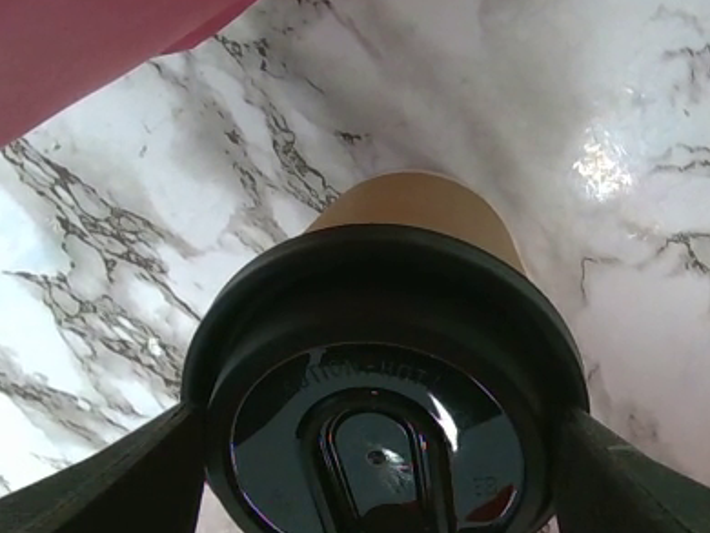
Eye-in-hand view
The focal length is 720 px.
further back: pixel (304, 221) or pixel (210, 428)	pixel (304, 221)
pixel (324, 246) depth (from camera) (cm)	13.5
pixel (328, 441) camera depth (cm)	14.1
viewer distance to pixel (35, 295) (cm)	27.1
